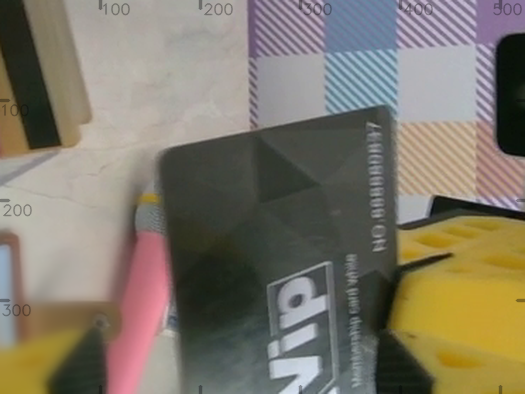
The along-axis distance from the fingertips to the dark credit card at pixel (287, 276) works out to 1.3 cm.
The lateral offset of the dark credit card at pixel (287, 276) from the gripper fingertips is 0.9 cm right.
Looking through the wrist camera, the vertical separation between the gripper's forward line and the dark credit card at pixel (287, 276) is 0.7 cm up.
